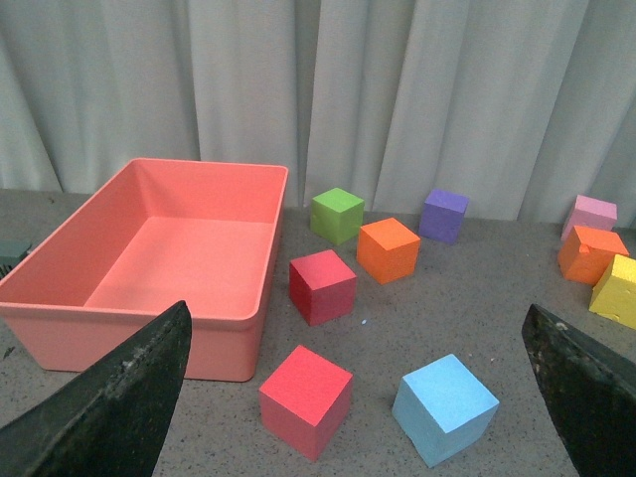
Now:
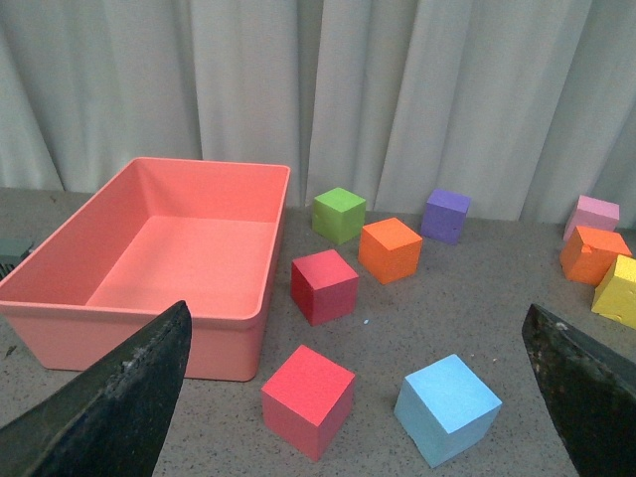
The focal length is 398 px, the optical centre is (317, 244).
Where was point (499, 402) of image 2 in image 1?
[496, 402]
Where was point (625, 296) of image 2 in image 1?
[622, 295]
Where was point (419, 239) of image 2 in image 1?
[417, 240]
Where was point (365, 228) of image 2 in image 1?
[363, 228]
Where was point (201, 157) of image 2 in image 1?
[199, 158]
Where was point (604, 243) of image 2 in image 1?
[602, 243]
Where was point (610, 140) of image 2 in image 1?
[607, 140]
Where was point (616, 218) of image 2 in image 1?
[614, 217]
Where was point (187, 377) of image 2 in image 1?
[186, 377]
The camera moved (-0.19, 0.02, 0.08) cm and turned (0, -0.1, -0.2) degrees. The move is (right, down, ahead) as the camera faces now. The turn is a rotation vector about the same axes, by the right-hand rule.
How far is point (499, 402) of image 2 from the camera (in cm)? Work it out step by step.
In image 1: (496, 402)
Lens distortion: small
Without the rotation = (496, 402) rotated by (0, 0.1, 0.2) degrees = (496, 403)
Shift in x = 496 - 499 = -3 px, too small to triangulate
Depth by eye ~ 33.4 cm
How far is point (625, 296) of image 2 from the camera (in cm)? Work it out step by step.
In image 1: (622, 295)
Lens distortion: small
Without the rotation = (622, 295) rotated by (0, 0.1, 0.2) degrees = (623, 296)
Shift in x = 623 - 625 = -2 px, too small to triangulate
Depth by eye ~ 49.6 cm
